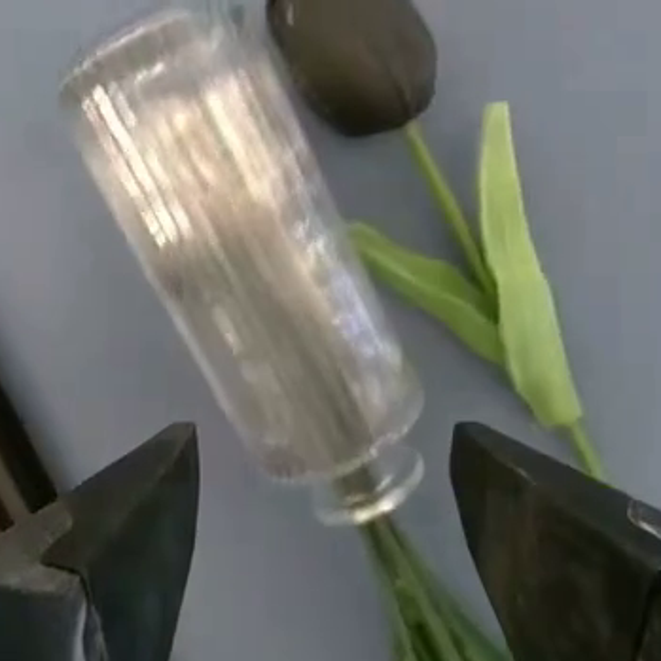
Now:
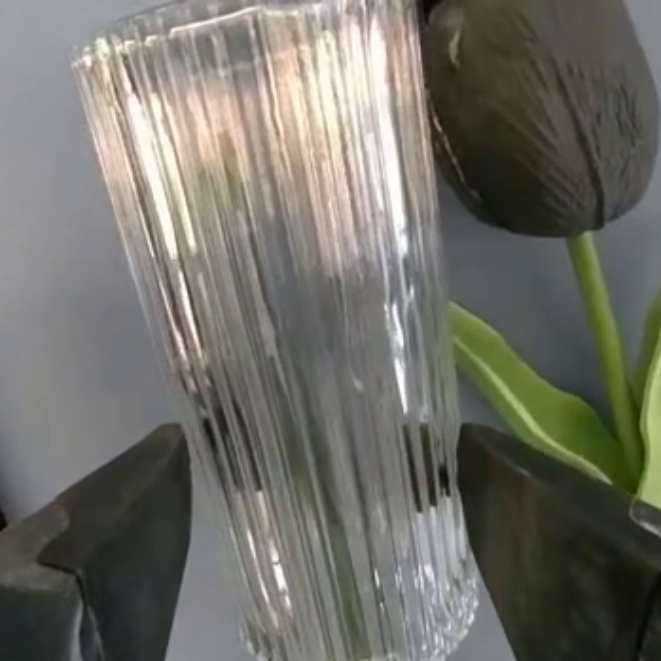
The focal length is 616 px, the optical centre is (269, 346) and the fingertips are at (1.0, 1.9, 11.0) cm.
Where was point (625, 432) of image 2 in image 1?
[480, 272]
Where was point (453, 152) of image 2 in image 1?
[307, 85]
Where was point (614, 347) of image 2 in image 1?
[454, 207]
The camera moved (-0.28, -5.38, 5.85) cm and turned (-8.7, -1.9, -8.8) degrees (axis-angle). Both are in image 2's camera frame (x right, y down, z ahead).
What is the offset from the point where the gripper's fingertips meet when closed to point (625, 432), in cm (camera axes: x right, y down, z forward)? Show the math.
In image 1: (480, 272)
Lens distortion: small
Corrected for the turn = (480, 272) rotated by (8.7, 1.9, 8.8) degrees = (526, 210)
Parallax in y = 210 − 432 = -222 px
Pixels from centre = 210 − 346 = -136 px
Depth = (focal length × move down − pixels from centre × move ahead) ÷ parallax = (616 × (-5.38) − (-136) × 5.85) ÷ (-222) = (-3314.08 − (-795.6)) ÷ (-222) = -2518.48 ÷ (-222) = 11.3 cm
Right of the camera = (x − centre x) × depth ÷ focal length = (625 − 269) × 11.3 ÷ 616 = 6.5 cm
Down from the camera = (y − centre y) × depth ÷ focal length = (432 − 346) × 11.3 ÷ 616 = 1.6 cm
Offset = (right, down, depth) − fingertips = (6.5, 1.6, 11.3) − (1.0, 1.9, 11.0) = (5.5, -0.3, 0.3) cm
Between the fingers? no
